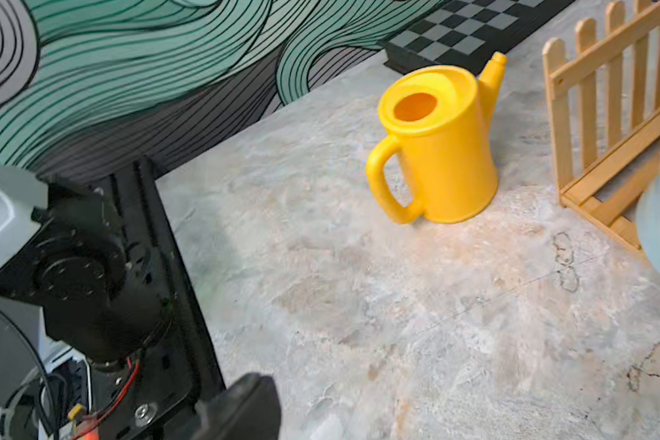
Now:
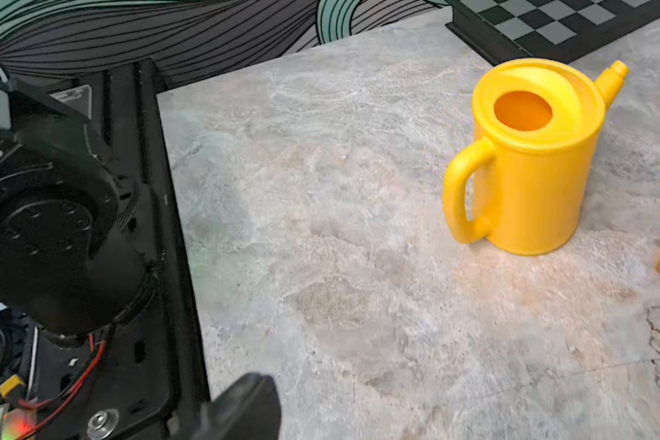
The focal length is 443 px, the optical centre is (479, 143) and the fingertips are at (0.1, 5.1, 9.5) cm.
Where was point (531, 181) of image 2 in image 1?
[433, 158]
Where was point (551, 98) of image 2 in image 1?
[435, 91]
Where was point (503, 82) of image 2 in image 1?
[400, 91]
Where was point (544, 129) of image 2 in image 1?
[430, 115]
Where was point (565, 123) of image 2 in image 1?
[445, 106]
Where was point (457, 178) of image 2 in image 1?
[373, 171]
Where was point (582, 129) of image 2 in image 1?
[458, 107]
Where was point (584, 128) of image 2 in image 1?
[459, 105]
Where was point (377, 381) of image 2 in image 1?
[347, 339]
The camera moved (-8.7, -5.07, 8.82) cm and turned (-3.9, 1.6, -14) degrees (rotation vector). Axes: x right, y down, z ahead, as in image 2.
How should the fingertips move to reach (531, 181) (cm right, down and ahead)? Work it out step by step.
Same point in image 1: (433, 158)
Lens distortion: small
Without the rotation = (433, 158) rotated by (3.9, -1.6, 14) degrees = (422, 115)
Disparity in x = 422 - 531 = -109 px
Pixels from centre = 422 - 479 = -57 px
Depth = (focal length × move right - pixels from centre × move ahead) / disparity = (443 × (-8.7) - (-57) × 8.82) / (-109) = (-3854.1 - (-502.74)) / (-109) = -3351.36 / (-109) = 30.7 cm
Right of the camera = (x - centre x) × depth / focal length = (531 - 479) × 30.7 / 443 = 3.6 cm
Down from the camera = (y - centre y) × depth / focal length = (181 - 143) × 30.7 / 443 = 2.6 cm
Offset = (right, down, depth) - fingertips = (3.6, 2.6, 30.7) - (0.1, 5.1, 9.5) = (3.5, -2.5, 21.2) cm
Would the fingertips close on that exact spot? no
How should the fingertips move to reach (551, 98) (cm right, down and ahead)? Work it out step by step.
Same point in image 1: (435, 91)
Lens distortion: small
Without the rotation = (435, 91) rotated by (3.9, -1.6, 14) degrees = (440, 49)
Disparity in x = 440 - 551 = -111 px
Pixels from centre = 440 - 479 = -39 px
Depth = (focal length × move right - pixels from centre × move ahead) / disparity = (443 × (-8.7) - (-39) × 8.82) / (-111) = (-3854.1 - (-343.98)) / (-111) = -3510.12 / (-111) = 31.6 cm
Right of the camera ≈ 5.1 cm
Down from the camera ≈ -3.0 cm
Offset = (right, down, depth) - fingertips = (5.1, -3.0, 31.6) - (0.1, 5.1, 9.5) = (5.0, -8.1, 22.1) cm
Would the fingertips close on that exact spot? no
